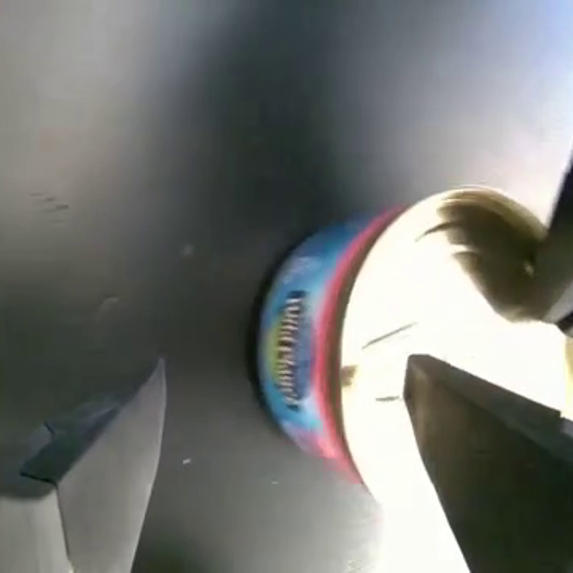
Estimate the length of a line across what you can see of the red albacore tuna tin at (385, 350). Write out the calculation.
Real span ~ 8.0 cm
Edge pixels: (263, 388), (526, 308)
Span in the image = sqrt((526 - 263)**2 + (388 - 308)**2) = 275 px
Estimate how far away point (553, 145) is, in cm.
20.6
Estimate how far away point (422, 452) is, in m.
0.10
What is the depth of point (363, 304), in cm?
12.6
